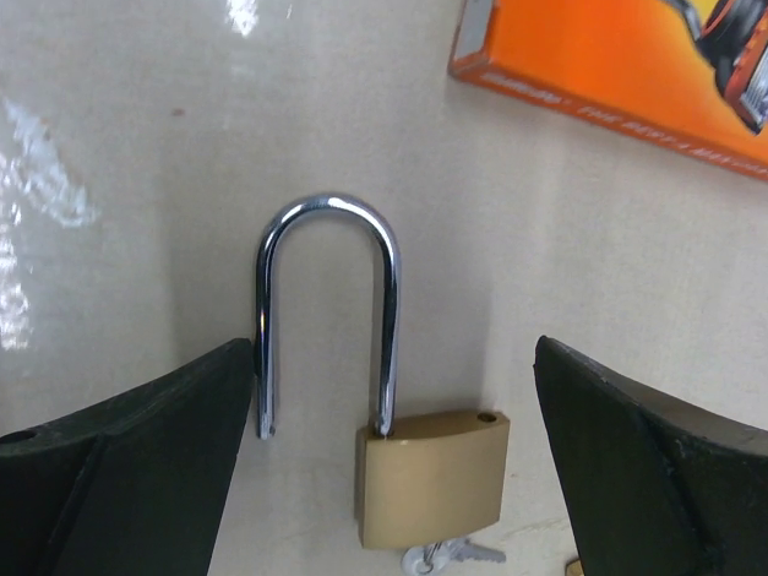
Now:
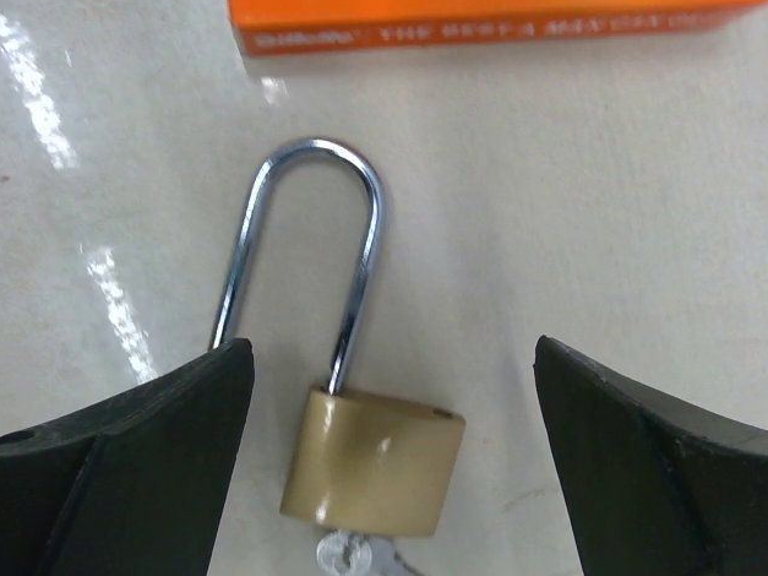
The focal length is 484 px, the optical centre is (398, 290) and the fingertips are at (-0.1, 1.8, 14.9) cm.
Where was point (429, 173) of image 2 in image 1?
[555, 235]
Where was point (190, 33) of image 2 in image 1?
[410, 33]
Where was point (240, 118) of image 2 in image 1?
[424, 130]
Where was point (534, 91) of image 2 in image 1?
[653, 192]
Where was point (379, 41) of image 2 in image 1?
[571, 110]
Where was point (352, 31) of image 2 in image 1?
[565, 98]
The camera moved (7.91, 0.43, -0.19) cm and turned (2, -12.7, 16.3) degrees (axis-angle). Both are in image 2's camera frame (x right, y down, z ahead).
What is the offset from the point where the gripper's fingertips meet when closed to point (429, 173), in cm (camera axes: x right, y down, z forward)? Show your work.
Same point in image 1: (555, 235)
Lens distortion: small
Corrected for the turn = (555, 235) rotated by (-2, 12.7, -16.3) degrees = (660, 185)
Parallax in x = 660 - 429 = 231 px
Pixels from centre = 660 - 398 = 262 px
Depth = (focal length × move right - pixels from centre × move ahead) / parallax = (484 × 7.91 - 262 × (-0.19)) / 231 = (3828.44 - (-49.78)) / 231 = 3878.22 / 231 = 16.8 cm
Right of the camera = (x - centre x) × depth / focal length = (429 - 398) × 16.8 / 484 = 1.1 cm
Down from the camera = (y - centre y) × depth / focal length = (173 - 290) × 16.8 / 484 = -4.1 cm
From the fingertips = (right, down, depth) - fingertips = (1.1, -4.1, 16.8) - (-0.1, 1.8, 14.9) = (1.2, -5.9, 1.9) cm
If I closed now, would that point be between the fingertips? no
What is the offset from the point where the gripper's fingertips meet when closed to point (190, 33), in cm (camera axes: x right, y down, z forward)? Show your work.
Same point in image 1: (410, 33)
Lens distortion: small
Corrected for the turn = (410, 33) rotated by (-2, 12.7, -16.3) degrees = (446, 43)
Parallax in x = 446 - 190 = 256 px
Pixels from centre = 446 - 398 = 48 px
Depth = (focal length × move right - pixels from centre × move ahead) / parallax = (484 × 7.91 - 48 × (-0.19)) / 256 = (3828.44 - (-9.12)) / 256 = 3837.56 / 256 = 15.0 cm
Right of the camera = (x - centre x) × depth / focal length = (190 - 398) × 15.0 / 484 = -6.4 cm
Down from the camera = (y - centre y) × depth / focal length = (33 - 290) × 15.0 / 484 = -8.0 cm
From the fingertips = (right, down, depth) - fingertips = (-6.4, -8.0, 15.0) - (-0.1, 1.8, 14.9) = (-6.3, -9.8, 0.1) cm
If I closed now, would that point be between the fingertips? no
